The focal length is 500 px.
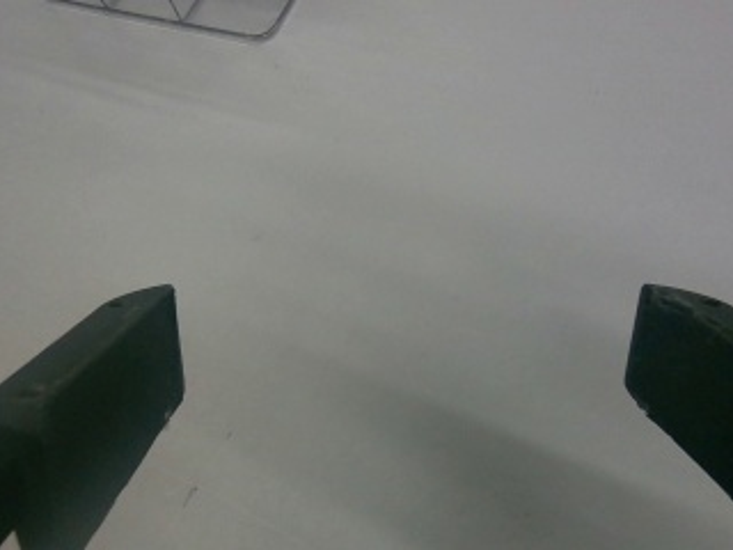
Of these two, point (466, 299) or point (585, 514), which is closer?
point (585, 514)

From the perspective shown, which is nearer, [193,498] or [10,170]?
[193,498]

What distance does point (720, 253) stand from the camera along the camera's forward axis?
15.0 centimetres

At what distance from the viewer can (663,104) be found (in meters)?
0.173

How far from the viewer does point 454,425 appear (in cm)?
13.9

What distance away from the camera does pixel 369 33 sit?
0.667 ft

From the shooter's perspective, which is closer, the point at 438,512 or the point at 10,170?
the point at 438,512

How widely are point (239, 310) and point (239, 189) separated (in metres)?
0.047

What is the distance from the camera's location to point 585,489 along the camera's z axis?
0.129 meters

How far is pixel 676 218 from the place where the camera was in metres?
0.156

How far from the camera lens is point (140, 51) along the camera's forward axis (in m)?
0.216

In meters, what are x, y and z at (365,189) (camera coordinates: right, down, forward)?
(-0.001, -0.030, 0.173)

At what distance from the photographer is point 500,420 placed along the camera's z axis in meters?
0.138

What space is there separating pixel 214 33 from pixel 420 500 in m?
0.202

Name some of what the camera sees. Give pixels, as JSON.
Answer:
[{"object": "clear box", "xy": [182, 17]}]

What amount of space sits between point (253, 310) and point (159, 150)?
8.1cm

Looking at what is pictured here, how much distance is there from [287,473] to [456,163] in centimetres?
11.4

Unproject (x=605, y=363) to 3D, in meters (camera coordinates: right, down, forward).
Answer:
(0.067, 0.025, 0.141)
